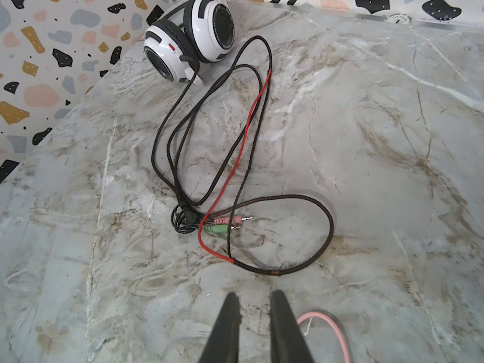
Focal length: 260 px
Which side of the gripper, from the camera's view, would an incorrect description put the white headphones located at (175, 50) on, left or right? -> Right
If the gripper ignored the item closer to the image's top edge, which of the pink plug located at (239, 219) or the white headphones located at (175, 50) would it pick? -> The pink plug
